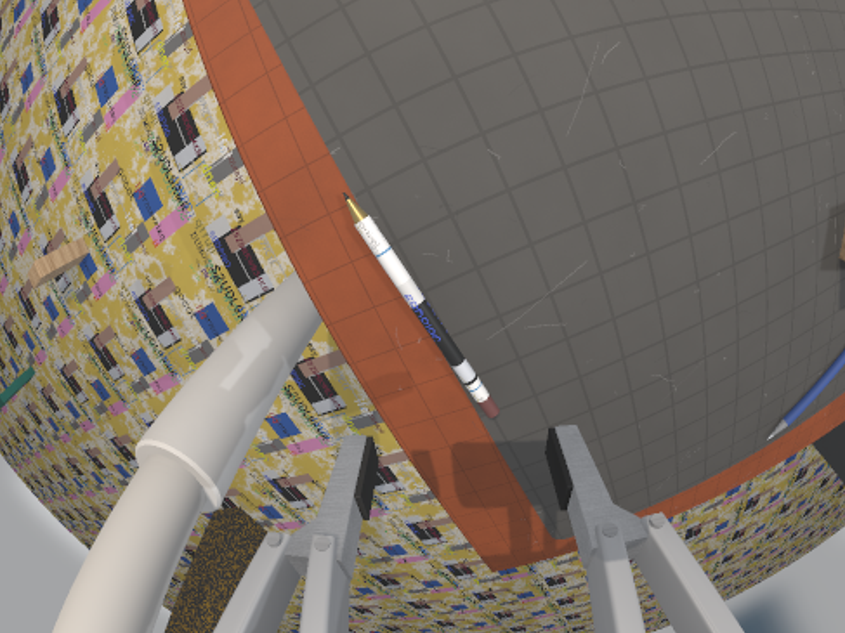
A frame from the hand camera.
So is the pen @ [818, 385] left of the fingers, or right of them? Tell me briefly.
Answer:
Pretty sure it's right.
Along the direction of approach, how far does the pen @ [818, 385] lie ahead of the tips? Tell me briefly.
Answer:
2.9 inches forward.
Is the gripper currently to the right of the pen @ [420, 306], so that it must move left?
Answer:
Yes.
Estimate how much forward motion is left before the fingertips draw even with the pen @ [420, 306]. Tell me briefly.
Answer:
Looks like 2.8 inches.
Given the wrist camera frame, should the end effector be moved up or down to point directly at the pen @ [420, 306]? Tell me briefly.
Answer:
Shift up.
